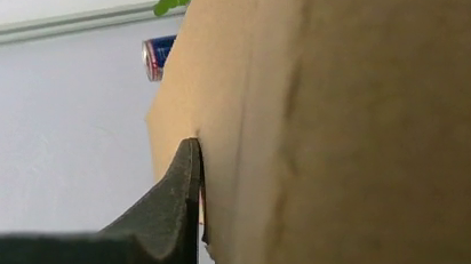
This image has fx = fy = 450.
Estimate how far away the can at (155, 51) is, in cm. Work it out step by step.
Real span ≈ 4.9 cm
Opposite edges: (147, 76), (160, 37)
Span in pixels = √((160 − 147)² + (76 − 37)²) = 41 px
Depth = focal length × real span / span in pixels = 450 × 4.9 / 41 = 53.8 cm
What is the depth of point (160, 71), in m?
0.523
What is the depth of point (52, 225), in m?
0.751
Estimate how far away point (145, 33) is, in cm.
88.8
